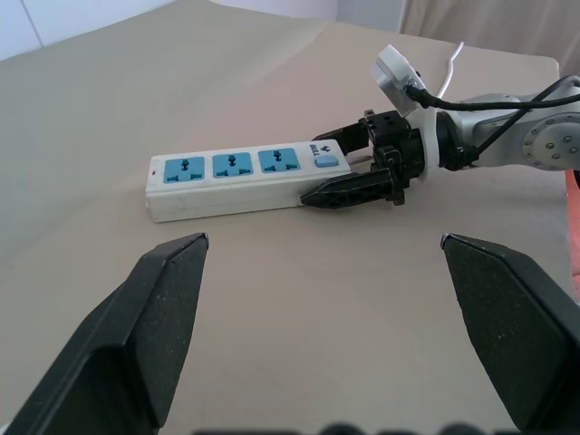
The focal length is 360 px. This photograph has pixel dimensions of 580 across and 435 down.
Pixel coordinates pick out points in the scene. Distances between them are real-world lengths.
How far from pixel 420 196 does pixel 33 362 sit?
325mm

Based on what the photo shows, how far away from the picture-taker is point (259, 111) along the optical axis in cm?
44.9

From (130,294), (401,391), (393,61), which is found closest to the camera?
(130,294)

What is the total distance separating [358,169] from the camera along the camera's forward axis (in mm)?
359

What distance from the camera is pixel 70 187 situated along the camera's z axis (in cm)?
33.9

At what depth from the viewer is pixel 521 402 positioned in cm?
6.9

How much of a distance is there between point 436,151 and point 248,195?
160 mm

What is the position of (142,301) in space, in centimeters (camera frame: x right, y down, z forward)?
(-2.7, 1.5, 6.5)

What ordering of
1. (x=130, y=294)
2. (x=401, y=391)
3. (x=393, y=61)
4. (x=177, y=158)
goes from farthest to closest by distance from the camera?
1. (x=177, y=158)
2. (x=393, y=61)
3. (x=401, y=391)
4. (x=130, y=294)

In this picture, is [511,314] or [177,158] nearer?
[511,314]

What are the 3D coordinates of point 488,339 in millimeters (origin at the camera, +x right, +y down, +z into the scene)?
(45, 27, 80)

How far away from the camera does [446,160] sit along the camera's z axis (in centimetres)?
30.1

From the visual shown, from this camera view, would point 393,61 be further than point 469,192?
No

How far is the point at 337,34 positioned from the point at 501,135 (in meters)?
0.482

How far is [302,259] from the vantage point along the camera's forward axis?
0.925 feet

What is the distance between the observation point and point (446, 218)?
0.315 metres

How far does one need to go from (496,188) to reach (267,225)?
8.88 inches

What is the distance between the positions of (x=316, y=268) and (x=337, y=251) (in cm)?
2.5

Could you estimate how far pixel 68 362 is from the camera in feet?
0.184

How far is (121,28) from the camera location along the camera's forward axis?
2.236 ft

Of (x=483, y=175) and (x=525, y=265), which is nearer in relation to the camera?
(x=525, y=265)

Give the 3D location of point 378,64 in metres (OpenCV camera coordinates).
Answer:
(0.069, -0.120, 0.277)

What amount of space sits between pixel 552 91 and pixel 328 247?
0.218m
